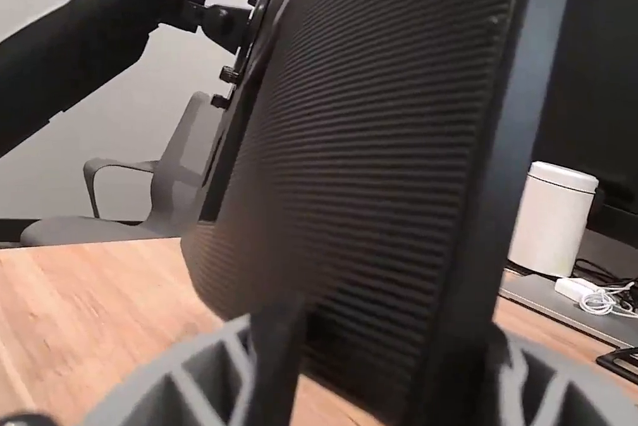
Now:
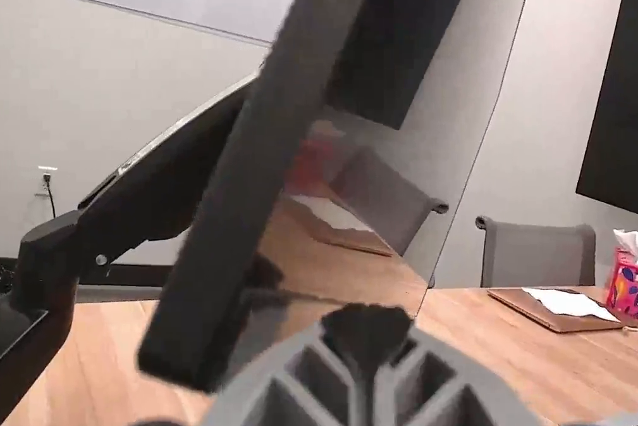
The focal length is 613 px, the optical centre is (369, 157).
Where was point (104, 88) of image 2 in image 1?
out of view
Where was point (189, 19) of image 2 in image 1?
out of view
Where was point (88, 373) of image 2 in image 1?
out of view
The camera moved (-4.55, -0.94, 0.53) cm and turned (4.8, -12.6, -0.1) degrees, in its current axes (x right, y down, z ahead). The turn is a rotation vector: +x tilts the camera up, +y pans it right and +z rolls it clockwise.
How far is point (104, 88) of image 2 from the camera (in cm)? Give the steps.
Same point in image 1: out of view, so can't triangulate
Depth ≈ 245.2 cm
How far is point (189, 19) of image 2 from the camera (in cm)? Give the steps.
Same point in image 1: out of view, so can't triangulate
Depth ≈ 257.4 cm
